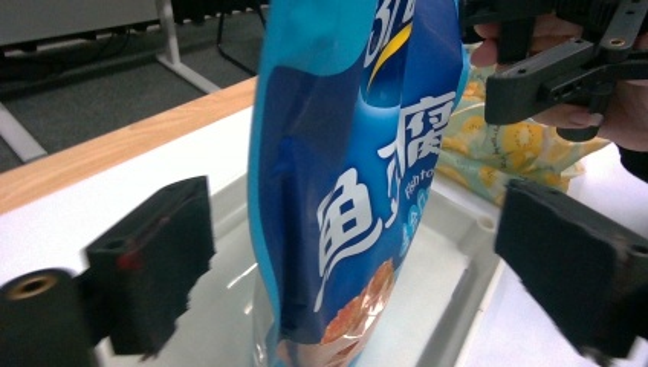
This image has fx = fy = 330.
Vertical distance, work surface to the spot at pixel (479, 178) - 2.4 cm
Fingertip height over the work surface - 14.6 cm
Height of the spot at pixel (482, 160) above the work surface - 2.7 cm
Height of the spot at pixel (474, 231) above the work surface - 2.7 cm
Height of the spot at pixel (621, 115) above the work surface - 14.3 cm
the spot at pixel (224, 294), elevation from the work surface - 0.0 cm
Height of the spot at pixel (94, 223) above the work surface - 0.0 cm
